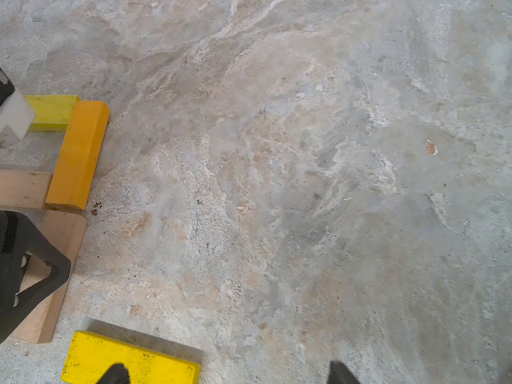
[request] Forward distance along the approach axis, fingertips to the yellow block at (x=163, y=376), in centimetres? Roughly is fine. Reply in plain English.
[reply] 8 centimeters ahead.
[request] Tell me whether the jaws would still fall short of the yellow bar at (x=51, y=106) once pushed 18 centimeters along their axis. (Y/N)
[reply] Y
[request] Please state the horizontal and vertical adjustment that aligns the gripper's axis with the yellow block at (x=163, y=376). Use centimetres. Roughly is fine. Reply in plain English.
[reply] Move the gripper 4 centimeters to the left and 11 centimeters down.
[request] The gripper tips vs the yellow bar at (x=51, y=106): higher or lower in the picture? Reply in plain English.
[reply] In the picture, the gripper tips appear lower than the yellow bar at (x=51, y=106).
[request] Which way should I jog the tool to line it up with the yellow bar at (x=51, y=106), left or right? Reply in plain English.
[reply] Confirmed: left.
